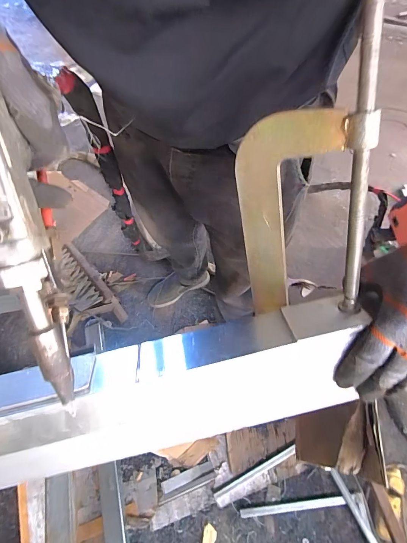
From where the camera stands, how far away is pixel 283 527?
916mm

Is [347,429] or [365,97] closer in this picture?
[365,97]

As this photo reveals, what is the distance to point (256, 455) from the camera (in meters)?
0.987

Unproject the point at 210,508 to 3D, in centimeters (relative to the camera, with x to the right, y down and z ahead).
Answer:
(2.1, 73.7, 92.8)

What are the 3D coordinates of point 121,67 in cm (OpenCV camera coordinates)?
(-7.2, -17.8, 26.0)

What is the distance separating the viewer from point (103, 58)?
25.4 cm

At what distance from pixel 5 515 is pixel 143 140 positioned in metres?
1.196

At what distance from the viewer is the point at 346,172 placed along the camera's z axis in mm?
551

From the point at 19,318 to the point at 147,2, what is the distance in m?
1.305

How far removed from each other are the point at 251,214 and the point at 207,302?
3.268 ft

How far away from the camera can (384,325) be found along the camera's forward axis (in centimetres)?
24.8

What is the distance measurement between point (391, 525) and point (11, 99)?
4.105 feet

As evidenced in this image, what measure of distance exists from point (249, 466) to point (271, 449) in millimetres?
88

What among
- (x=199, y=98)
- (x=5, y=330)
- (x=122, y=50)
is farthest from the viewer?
(x=5, y=330)

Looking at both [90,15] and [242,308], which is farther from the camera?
[242,308]

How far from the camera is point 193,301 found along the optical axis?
1275 mm

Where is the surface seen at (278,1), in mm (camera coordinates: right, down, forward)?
(57, -206, 227)

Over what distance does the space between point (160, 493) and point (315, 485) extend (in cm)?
49.3

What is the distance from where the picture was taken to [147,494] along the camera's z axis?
937 mm

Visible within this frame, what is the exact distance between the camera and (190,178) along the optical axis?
1.608ft

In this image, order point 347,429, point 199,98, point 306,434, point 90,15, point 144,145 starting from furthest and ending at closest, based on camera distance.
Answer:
point 306,434, point 347,429, point 144,145, point 199,98, point 90,15

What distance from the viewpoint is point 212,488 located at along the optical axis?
0.944 meters
